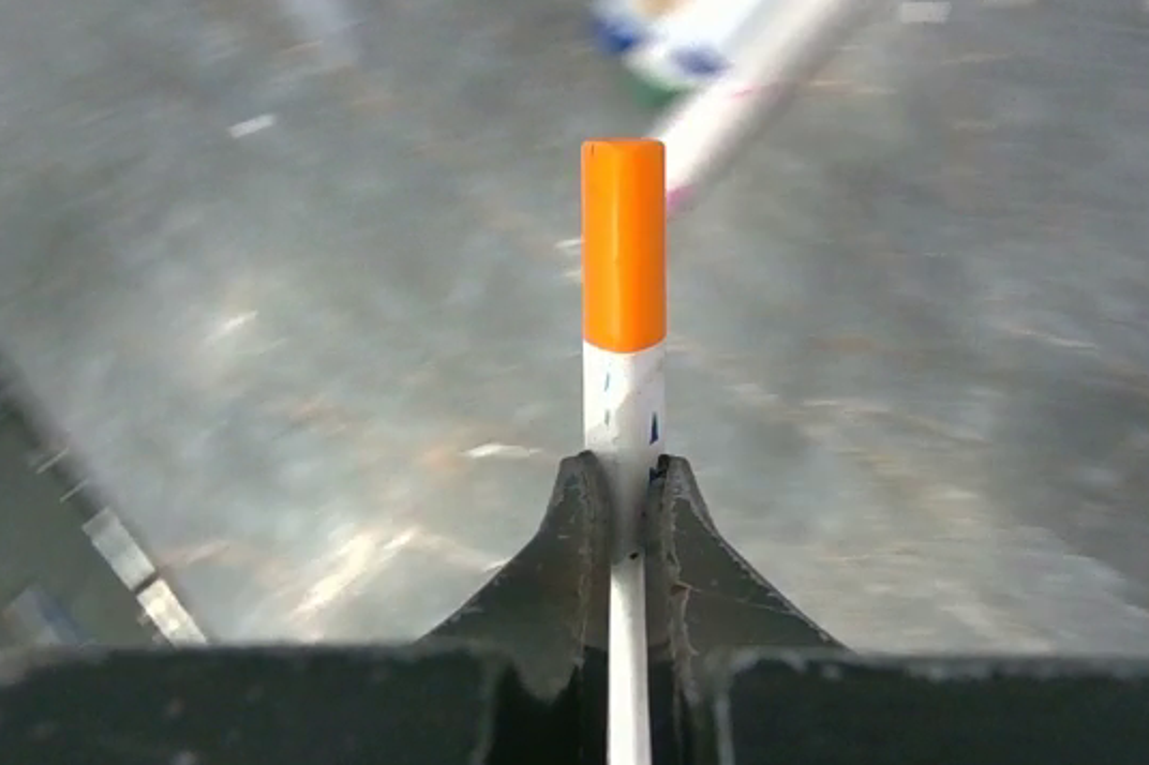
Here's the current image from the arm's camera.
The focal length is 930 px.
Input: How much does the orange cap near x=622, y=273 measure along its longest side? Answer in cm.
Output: 3.0
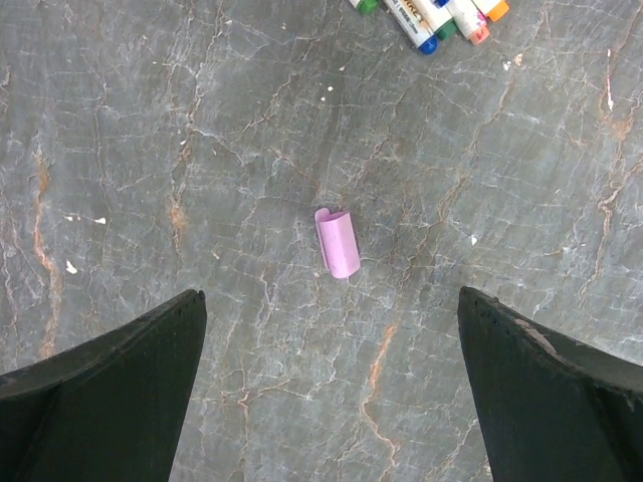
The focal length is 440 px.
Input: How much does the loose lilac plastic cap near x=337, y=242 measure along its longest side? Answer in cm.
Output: 4.2
